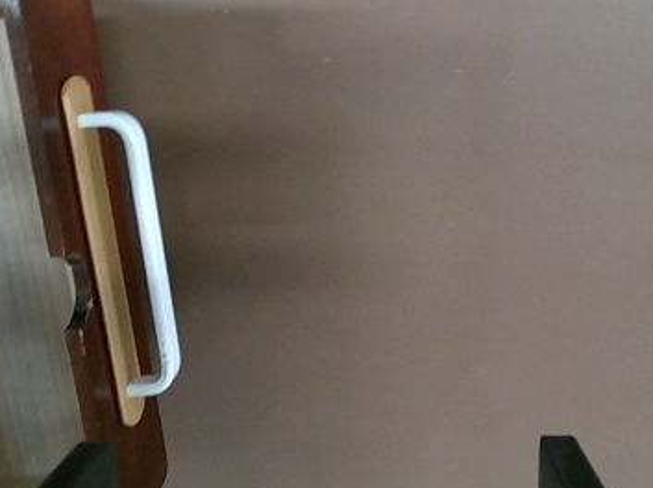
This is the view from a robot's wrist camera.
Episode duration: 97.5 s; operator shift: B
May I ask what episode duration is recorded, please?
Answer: The recorded episode duration is 97.5 s.
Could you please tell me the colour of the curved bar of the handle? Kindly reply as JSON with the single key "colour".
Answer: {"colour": "white"}
Is the handle at pixel (148, 252) more than 20 cm from where the picture was taken? Format: JSON
Answer: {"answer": true}
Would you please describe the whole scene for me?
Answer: A dark reddish-brown wooden object with a lighter wood-grain area is at the left edge, with a white handle mounted on a tan strip. The rest of the view is mostly a plain, greyish-brown surface with soft shadows. Two dark gripper fingertips show along the bottom edge.
From where the camera is, is the point at (383, 350) the more distant one compared to the point at (650, 17)? Format: JSON
Answer: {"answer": true}
Which is farther out, the point at (128, 390) or the point at (197, 283)? Format: JSON
Answer: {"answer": "point at (197, 283)"}
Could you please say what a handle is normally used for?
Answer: Gripping to pull or lift something
